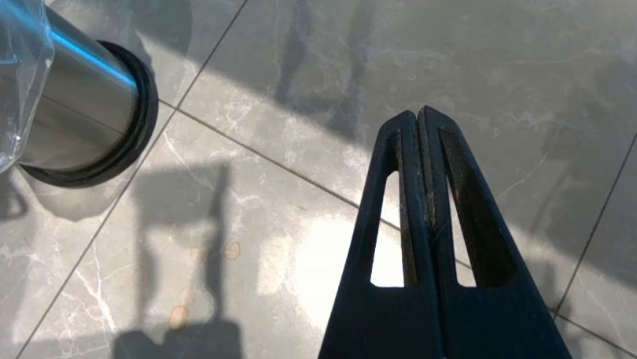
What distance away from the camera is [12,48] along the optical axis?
1.710ft

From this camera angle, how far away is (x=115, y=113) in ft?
2.298

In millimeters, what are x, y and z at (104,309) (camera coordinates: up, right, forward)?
(-171, -279, 720)

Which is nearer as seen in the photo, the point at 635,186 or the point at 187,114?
the point at 635,186

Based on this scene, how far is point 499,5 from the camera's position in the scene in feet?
2.243

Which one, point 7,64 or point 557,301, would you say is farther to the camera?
point 557,301

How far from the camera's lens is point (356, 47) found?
2.347ft

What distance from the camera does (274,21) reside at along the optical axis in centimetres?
74.8

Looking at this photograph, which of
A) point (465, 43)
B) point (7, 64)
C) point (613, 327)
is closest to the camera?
point (7, 64)

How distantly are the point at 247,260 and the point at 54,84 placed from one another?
12.14 inches

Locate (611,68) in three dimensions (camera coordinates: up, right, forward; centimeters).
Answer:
(14.9, 39.7, 63.5)

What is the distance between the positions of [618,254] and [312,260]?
38.6 cm

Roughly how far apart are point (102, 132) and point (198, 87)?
0.141 meters

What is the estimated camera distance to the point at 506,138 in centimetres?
64.8

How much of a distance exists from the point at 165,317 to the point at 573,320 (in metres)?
0.518

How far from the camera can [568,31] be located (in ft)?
2.153

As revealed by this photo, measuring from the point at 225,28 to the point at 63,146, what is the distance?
270mm

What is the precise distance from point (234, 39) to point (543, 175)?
477mm

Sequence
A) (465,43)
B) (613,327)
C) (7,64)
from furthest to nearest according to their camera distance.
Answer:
(465,43)
(613,327)
(7,64)

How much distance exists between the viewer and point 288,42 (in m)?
0.738

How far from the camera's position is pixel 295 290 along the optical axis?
672mm

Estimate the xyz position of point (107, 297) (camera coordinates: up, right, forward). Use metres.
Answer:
(-0.156, -0.277, 0.723)

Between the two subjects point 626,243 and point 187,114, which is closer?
point 626,243
